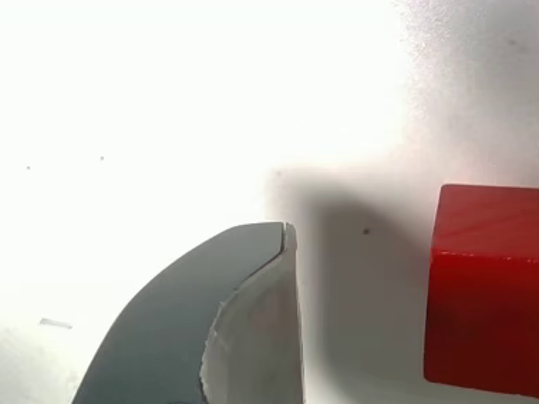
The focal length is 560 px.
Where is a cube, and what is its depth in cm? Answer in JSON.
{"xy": [521, 290], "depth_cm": 12.5}
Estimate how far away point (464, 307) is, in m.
0.13
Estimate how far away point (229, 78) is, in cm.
16.3
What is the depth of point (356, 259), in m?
0.18
